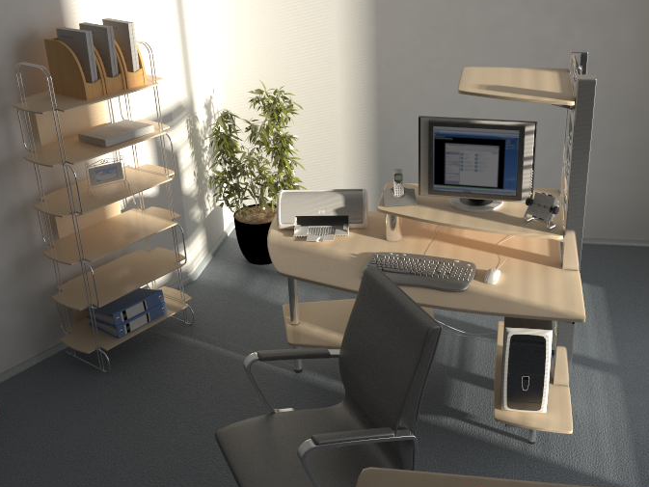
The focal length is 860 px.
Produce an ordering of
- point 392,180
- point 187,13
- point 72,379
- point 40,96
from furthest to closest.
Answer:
1. point 392,180
2. point 187,13
3. point 72,379
4. point 40,96

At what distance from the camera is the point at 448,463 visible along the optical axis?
3.65m

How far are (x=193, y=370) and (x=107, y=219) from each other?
94 cm

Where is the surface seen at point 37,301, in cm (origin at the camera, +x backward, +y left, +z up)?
(-448, 148, -30)

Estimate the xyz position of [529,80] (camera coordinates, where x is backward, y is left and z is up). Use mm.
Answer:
(-3632, -883, 701)

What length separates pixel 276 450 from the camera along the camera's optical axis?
2.93 metres

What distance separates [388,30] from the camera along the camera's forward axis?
523 centimetres

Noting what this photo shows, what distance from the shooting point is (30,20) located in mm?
4074

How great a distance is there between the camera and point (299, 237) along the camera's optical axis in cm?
406

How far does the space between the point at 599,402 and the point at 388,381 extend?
161cm

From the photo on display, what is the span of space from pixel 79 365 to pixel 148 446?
853 millimetres

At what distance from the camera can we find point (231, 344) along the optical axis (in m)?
4.61

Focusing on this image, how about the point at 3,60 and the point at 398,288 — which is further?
the point at 3,60

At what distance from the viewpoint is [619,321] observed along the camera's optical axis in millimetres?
4620

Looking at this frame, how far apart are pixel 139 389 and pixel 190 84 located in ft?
6.18

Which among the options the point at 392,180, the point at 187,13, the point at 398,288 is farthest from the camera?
the point at 392,180

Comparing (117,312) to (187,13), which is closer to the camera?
(117,312)

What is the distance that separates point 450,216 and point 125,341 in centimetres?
197

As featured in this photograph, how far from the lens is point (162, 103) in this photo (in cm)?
482

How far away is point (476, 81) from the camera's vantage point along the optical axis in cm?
365

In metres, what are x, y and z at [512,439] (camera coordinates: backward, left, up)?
(-3.77, -0.84, -0.87)

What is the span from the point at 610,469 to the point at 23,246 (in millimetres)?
2967

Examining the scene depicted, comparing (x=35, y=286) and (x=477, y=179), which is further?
(x=35, y=286)
